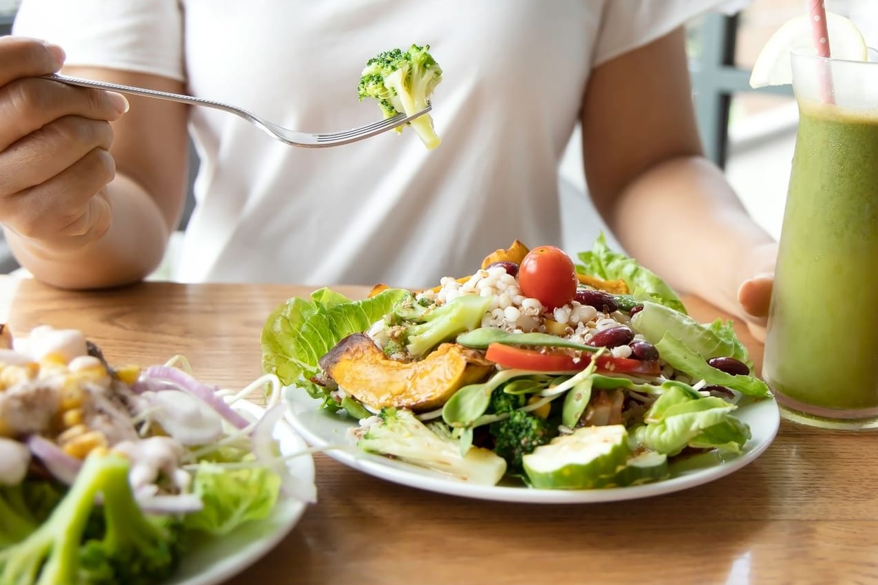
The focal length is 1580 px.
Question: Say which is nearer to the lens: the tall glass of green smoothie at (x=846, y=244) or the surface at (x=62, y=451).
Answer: The surface at (x=62, y=451)

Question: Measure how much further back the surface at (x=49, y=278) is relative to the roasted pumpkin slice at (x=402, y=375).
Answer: Roughly 281 millimeters

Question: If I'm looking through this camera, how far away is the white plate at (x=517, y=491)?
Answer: Roughly 687 millimeters

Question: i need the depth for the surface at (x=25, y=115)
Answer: Roughly 809 millimeters

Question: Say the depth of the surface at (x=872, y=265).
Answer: Roughly 826 millimeters

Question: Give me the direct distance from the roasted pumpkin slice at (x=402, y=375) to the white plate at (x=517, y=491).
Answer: Roughly 103 millimeters

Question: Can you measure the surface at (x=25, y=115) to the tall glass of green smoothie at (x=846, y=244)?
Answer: Roughly 429 millimeters

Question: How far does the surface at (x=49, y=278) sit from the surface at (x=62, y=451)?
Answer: Roughly 448 millimeters

